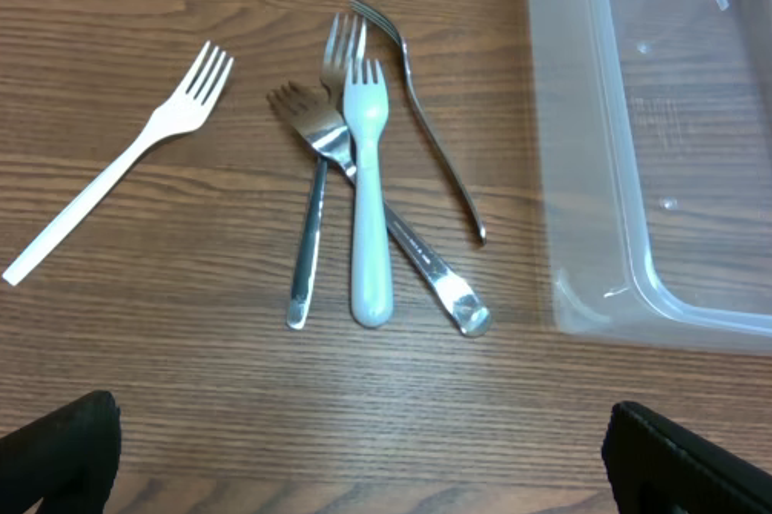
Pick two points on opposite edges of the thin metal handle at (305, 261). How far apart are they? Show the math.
Real size ≈ 9.8 cm
Edge pixels: (294, 329), (324, 160)
Apparent size = √((324 − 294)² + (329 − 160)²) = 172 px
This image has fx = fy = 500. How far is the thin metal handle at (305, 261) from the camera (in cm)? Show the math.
Depth = focal length × real size / apparent size = 500 × 9.8 / 172 = 28.5 cm
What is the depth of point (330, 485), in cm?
23.5
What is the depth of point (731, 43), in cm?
35.8
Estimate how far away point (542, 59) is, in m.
0.32
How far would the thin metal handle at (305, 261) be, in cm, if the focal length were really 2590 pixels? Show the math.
Depth = focal length × real size / apparent size = 2590 × 9.8 / 172 = 147.6 cm
